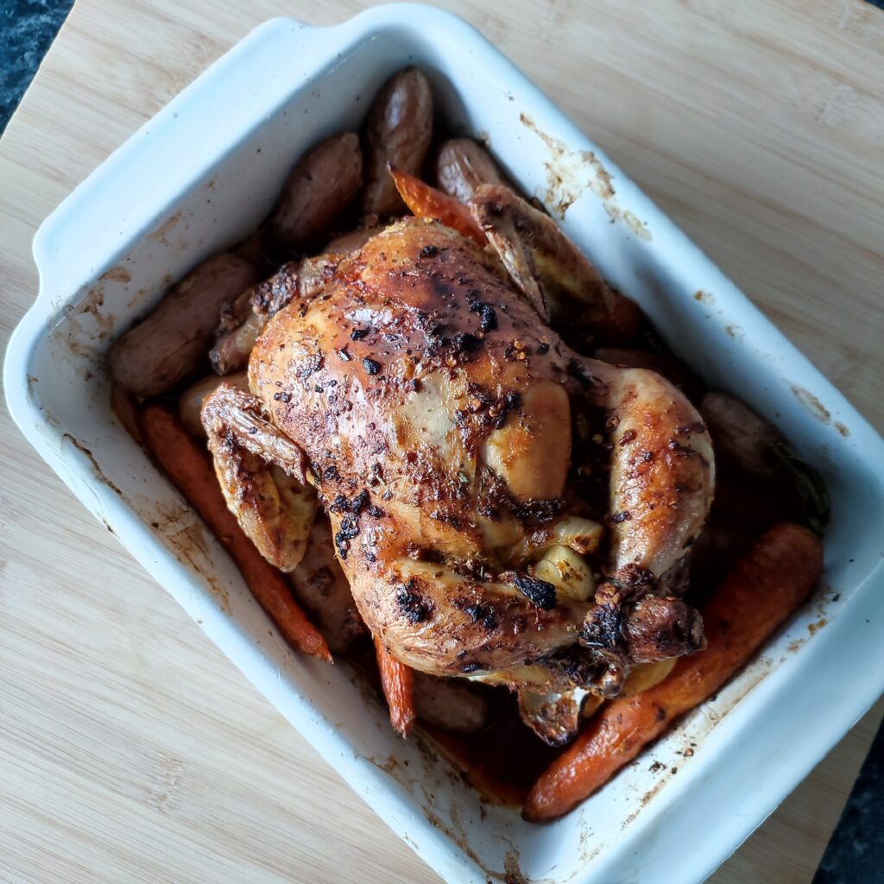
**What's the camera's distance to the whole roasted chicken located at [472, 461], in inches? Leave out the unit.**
21.0

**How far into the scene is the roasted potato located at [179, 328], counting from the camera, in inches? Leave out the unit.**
24.4

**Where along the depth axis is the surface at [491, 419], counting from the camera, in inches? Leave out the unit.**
20.9

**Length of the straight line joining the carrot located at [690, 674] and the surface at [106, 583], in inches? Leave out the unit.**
11.7

